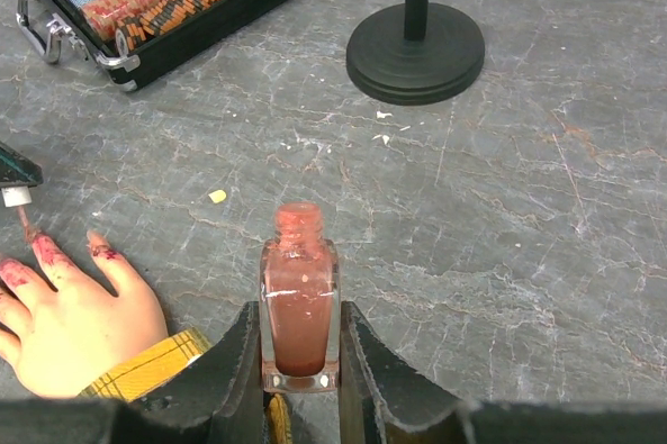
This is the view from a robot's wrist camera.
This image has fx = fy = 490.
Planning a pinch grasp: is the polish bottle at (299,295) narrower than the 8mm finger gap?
No.
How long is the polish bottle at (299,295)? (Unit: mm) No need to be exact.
47
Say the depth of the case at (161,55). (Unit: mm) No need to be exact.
414
